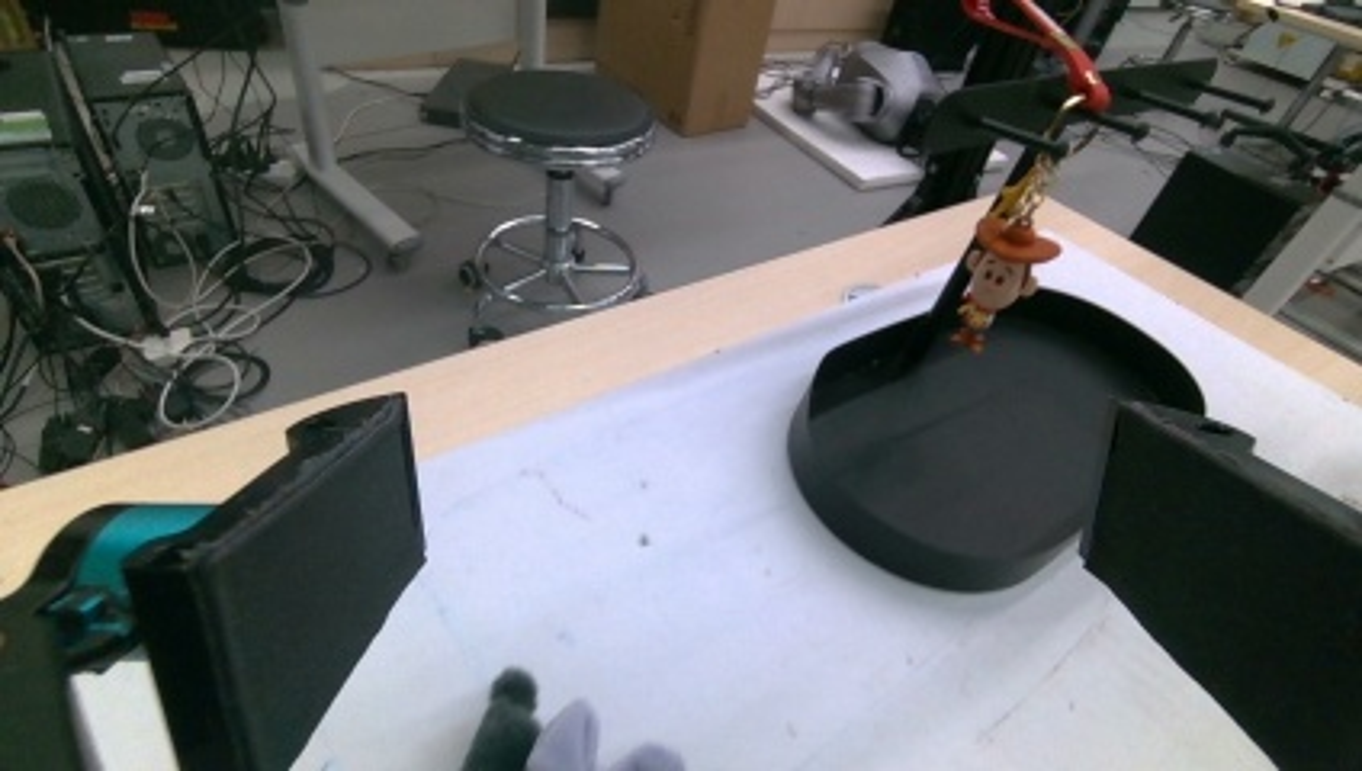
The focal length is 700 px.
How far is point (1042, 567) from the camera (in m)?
0.337
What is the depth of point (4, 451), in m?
1.016
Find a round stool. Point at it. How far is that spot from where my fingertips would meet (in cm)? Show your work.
Where the fingertips would meet: at (740, 431), depth ≈ 11.4 cm
Round stool: at (563, 120), depth ≈ 107.4 cm
Forward = object depth − fingertip depth = 107.4 − 11.4 = 96.0 cm
Right of the fingertips ≈ -19.1 cm
Down from the fingertips ≈ -41.7 cm
Straight-line distance = √(forward² + right² + down²) = √(96.0² + (-19.1)² + (-41.7)²) = 106.4 cm
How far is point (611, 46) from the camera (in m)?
2.321
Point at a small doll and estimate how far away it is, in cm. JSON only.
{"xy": [1000, 265], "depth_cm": 34.7}
